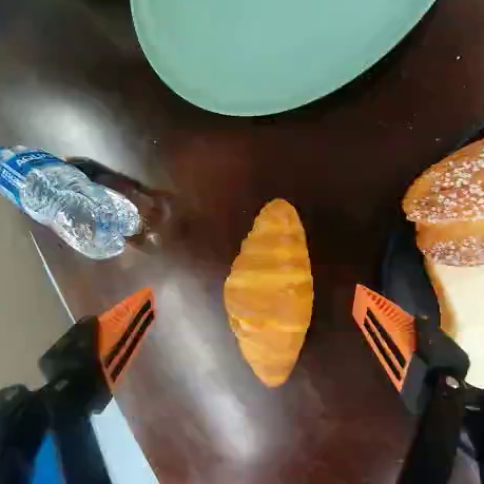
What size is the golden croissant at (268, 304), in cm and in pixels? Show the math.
Actual size ≈ 13.7 cm
Opposite edges: (268, 204), (268, 386)
Size in the image = 386 - 204 = 182 px
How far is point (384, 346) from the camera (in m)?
0.14
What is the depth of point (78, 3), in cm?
25.7
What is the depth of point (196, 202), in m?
0.23
